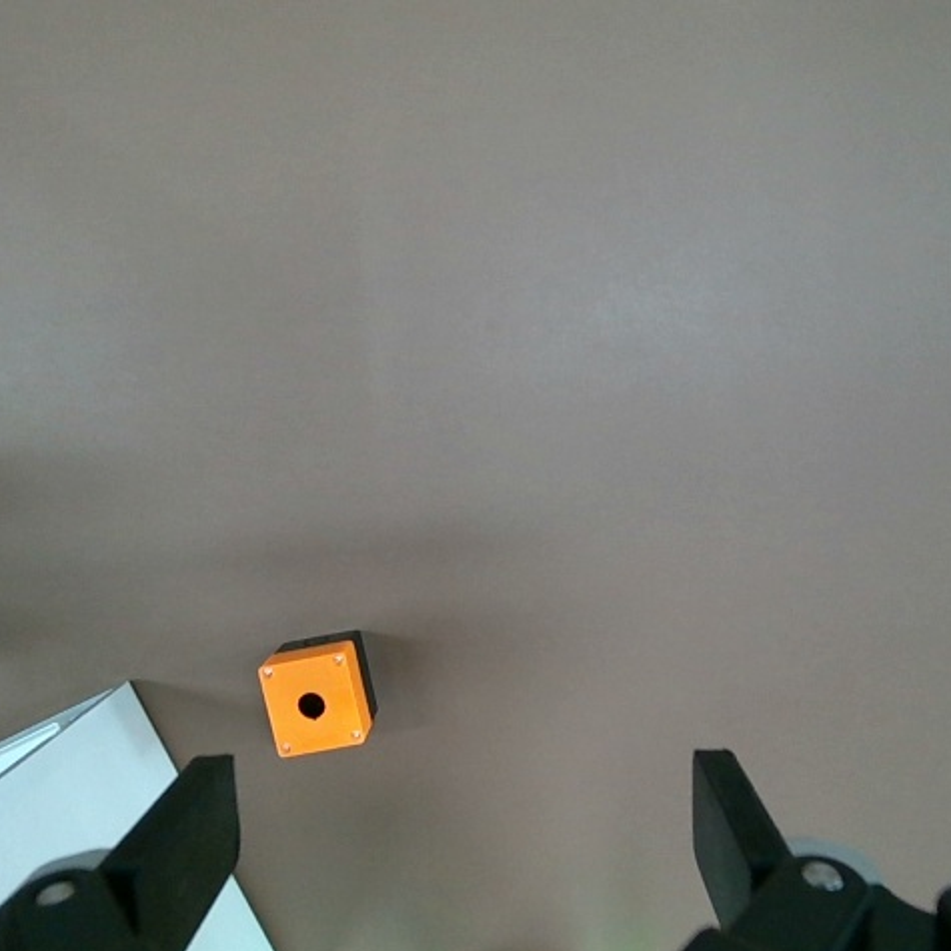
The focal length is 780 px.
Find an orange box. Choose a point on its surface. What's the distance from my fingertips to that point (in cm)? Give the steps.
Where the fingertips would meet: at (466, 765), depth ≈ 16.4 cm
Orange box: at (319, 695), depth ≈ 63.2 cm
Forward = object depth − fingertip depth = 63.2 − 16.4 = 46.8 cm
Right of the fingertips ≈ -15.1 cm
Down from the fingertips ≈ 11.3 cm
Total distance = √(forward² + right² + down²) = √(46.8² + (-15.1)² + 11.3²) = 50.5 cm
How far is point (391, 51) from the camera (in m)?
0.62
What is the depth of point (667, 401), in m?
0.65
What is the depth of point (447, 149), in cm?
62.8
